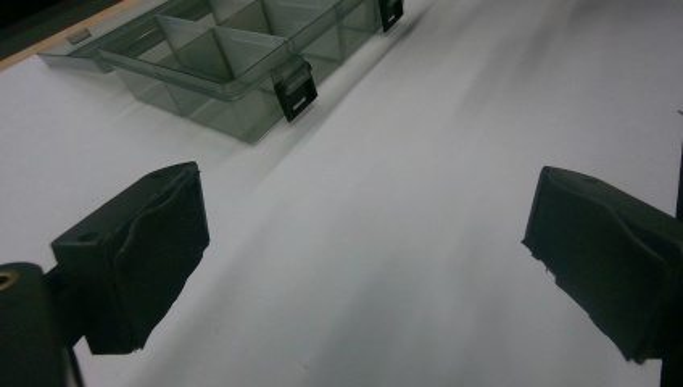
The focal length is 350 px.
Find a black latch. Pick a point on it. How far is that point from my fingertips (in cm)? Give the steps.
Where the fingertips would meet: pixel (373, 213), depth ≈ 11.2 cm
Black latch: pixel (292, 76), depth ≈ 19.5 cm
Forward = object depth − fingertip depth = 19.5 − 11.2 = 8.3 cm
Right of the fingertips ≈ -3.7 cm
Down from the fingertips ≈ -7.2 cm
Total distance = √(forward² + right² + down²) = √(8.3² + (-3.7)² + (-7.2)²) = 11.6 cm
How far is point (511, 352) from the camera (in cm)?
11.7
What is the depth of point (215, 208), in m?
0.177
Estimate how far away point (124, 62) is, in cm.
21.5
